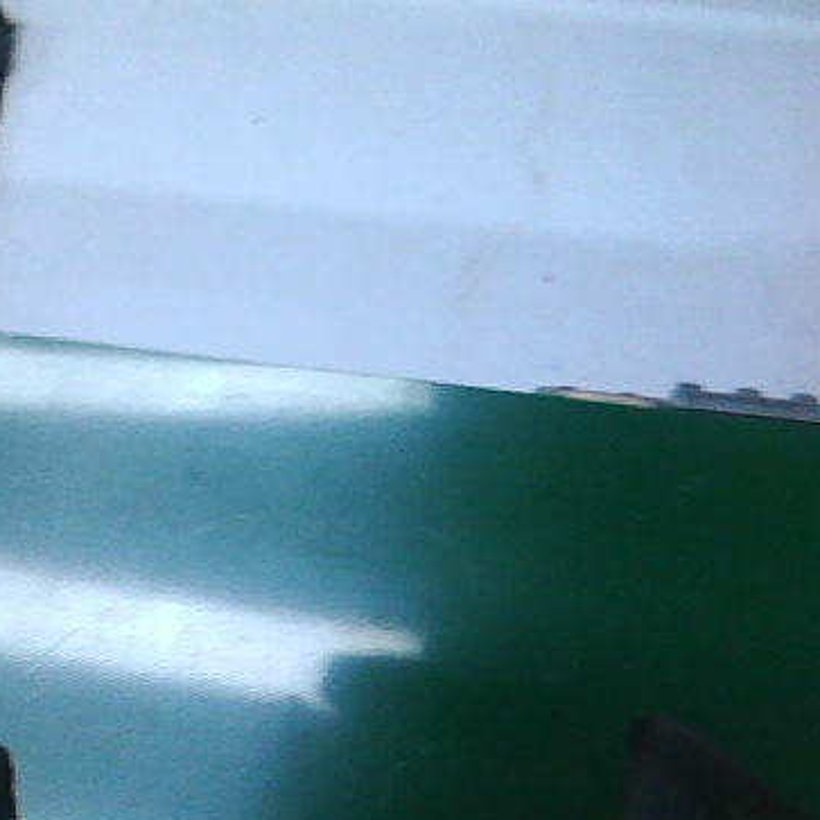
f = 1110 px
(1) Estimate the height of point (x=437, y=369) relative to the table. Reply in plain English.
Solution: It's 0.0 cm up.
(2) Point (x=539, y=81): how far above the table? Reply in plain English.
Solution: It's 0.0 cm up.
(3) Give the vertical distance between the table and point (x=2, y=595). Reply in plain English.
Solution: It's 7.1 cm up.
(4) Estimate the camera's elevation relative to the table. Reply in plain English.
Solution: The camera is at 35.1 cm.
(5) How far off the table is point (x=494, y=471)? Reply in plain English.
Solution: Its height is 7.1 cm.
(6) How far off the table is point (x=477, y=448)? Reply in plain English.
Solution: It's 7.1 cm up.
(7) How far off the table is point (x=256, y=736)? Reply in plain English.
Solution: Its height is 7.1 cm.
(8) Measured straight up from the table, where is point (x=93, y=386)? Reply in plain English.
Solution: It's 7.2 cm up.
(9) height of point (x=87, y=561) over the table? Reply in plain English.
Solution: Its height is 7.1 cm.
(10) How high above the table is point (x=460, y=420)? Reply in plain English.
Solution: It's 7.1 cm up.
